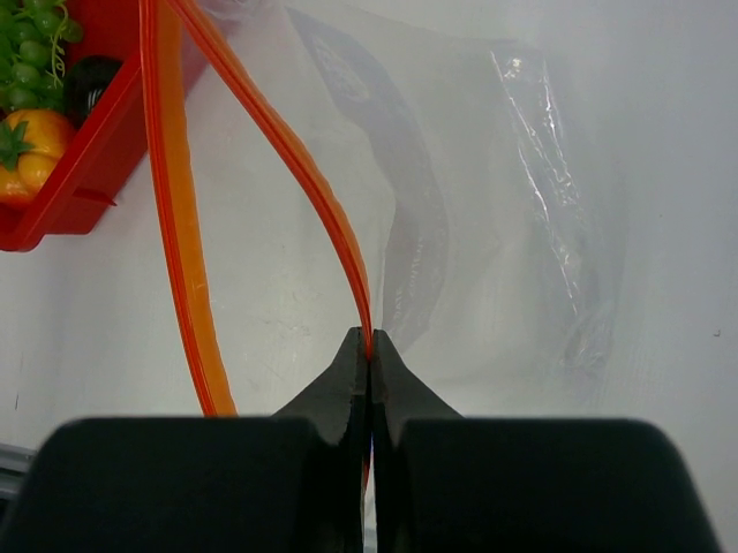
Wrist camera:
The point at (519, 86) is how far from the camera? (Unit: inches) Answer: 13.3 inches
Say whether the bag at (496, 207) is located less than 9 inches from the camera that shot this. Reply YES or NO. Answer: NO
depth of the point at (707, 30)
(Unit: inches) Answer: 12.5 inches
Need depth of the point at (392, 383) from the camera. (Unit: inches) Answer: 3.8 inches
Estimate the camera's range to the point at (580, 144). (Unit: inches) Answer: 13.1 inches
What's the distance from my viewpoint to the point at (270, 72)? (Unit: inches) Answer: 14.5 inches
